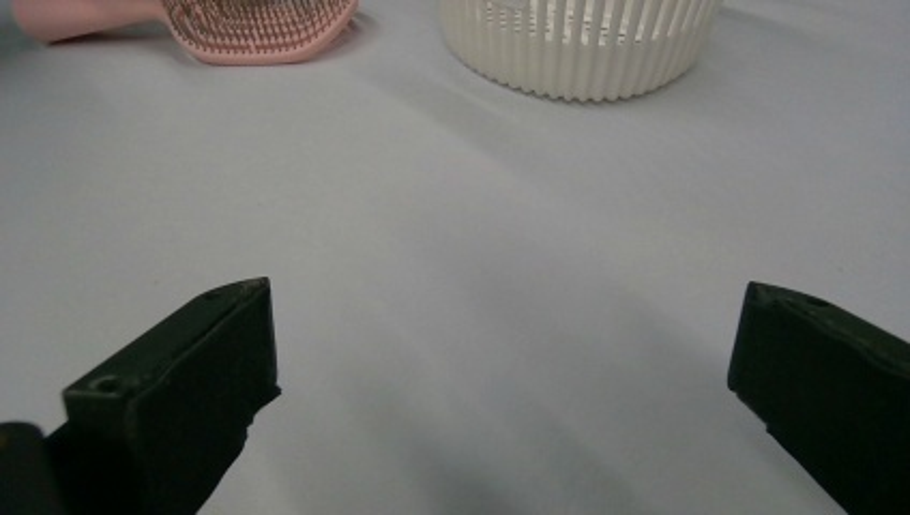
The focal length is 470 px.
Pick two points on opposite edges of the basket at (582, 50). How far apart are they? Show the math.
Real span ≈ 12.4 cm
Edge pixels: (451, 50), (698, 50)
Span in the image = 698 − 451 = 247 px
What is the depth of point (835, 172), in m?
0.189
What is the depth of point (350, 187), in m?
0.206
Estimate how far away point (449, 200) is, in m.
0.196
